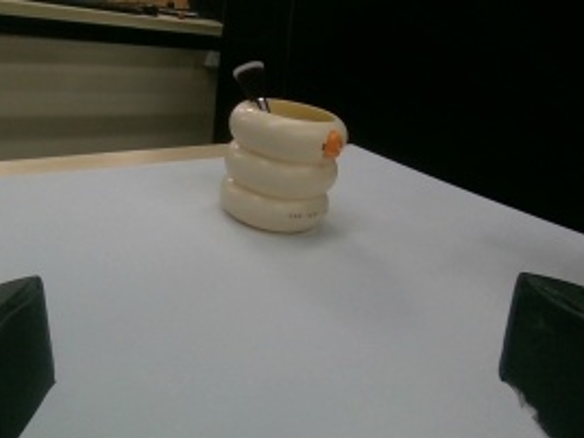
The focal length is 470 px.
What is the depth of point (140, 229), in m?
0.381
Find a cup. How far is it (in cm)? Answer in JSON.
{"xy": [290, 138], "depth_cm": 36.8}
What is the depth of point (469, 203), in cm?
58.3
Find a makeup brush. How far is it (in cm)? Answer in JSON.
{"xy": [249, 70], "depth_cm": 39.9}
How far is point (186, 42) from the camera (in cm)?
145.6
